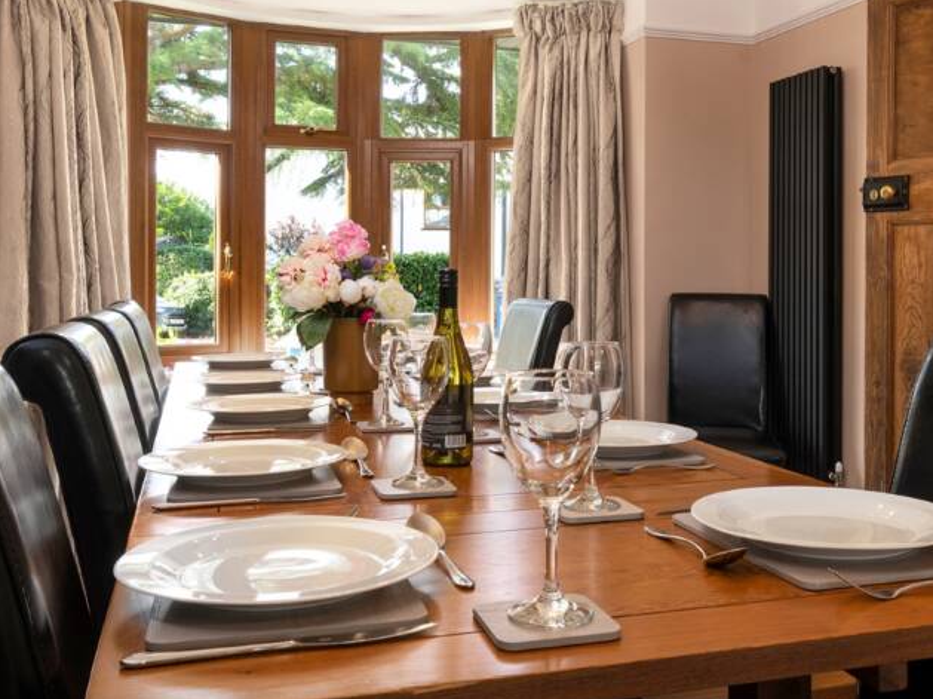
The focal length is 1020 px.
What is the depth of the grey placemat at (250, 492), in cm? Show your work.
Opposite edges: (156, 495), (342, 482)
True size across the view ≈ 23.8 cm
Apparent size = √((342 − 156)² + (495 − 482)²) = 186 px
Distance = focal length × true size / apparent size = 1020 × 23.8 / 186 = 130.5 cm
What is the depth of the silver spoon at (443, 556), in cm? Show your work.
Opposite edges: (414, 510), (473, 590)
True size across the view ≈ 10.0 cm
Apparent size = √((473 − 414)² + (590 − 510)²) = 99 px
Distance = focal length × true size / apparent size = 1020 × 10.0 / 99 = 103.0 cm
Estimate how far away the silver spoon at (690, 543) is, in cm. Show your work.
Opposite edges: (644, 530), (745, 555)
True size across the view ≈ 10.2 cm
Apparent size = √((745 − 644)² + (555 − 530)²) = 104 px
Distance = focal length × true size / apparent size = 1020 × 10.2 / 104 = 100.0 cm
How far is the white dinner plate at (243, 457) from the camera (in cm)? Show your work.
Opposite edges: (139, 462), (346, 457)
True size across the view ≈ 28.6 cm
Apparent size = √((346 − 139)² + (462 − 457)²) = 207 px
Distance = focal length × true size / apparent size = 1020 × 28.6 / 207 = 140.9 cm
